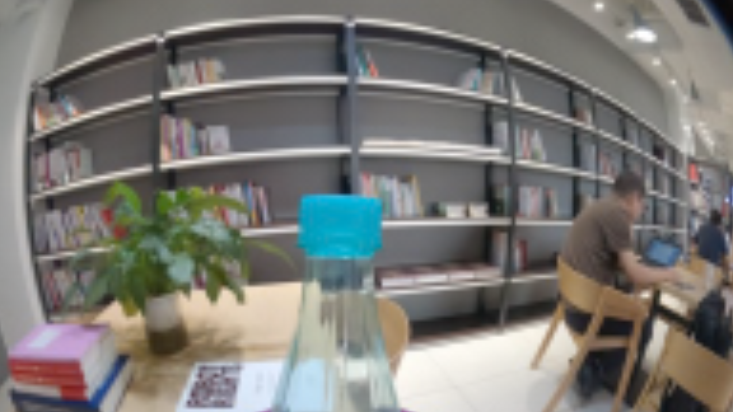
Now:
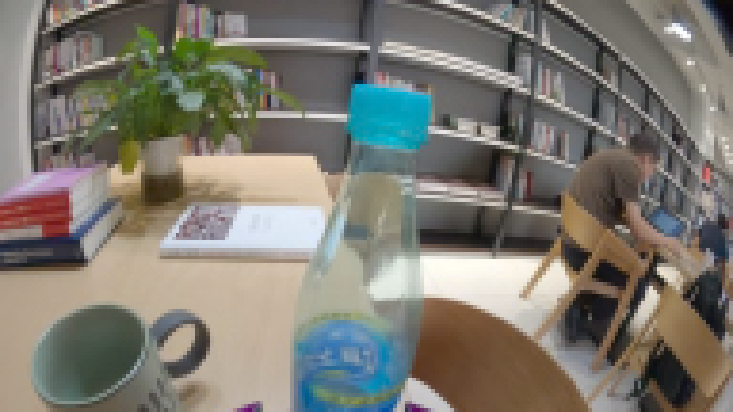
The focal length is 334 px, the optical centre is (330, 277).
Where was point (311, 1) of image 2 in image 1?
[288, 106]
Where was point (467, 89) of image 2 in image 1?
[450, 172]
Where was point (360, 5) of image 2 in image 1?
[335, 103]
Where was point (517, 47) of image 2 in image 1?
[492, 114]
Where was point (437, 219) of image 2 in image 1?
[440, 308]
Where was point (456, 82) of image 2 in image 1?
[438, 166]
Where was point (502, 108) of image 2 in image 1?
[486, 183]
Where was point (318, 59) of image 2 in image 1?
[303, 166]
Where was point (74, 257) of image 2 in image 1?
out of view
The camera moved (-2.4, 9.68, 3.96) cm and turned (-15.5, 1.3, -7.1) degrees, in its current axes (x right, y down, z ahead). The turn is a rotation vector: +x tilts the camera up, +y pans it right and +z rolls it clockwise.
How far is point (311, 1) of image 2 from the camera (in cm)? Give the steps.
In image 1: (288, 106)
Lens distortion: too large to triangulate
Depth ≈ 145.0 cm
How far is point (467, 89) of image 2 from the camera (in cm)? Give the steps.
In image 1: (450, 172)
Lens distortion: too large to triangulate
Depth ≈ 183.2 cm
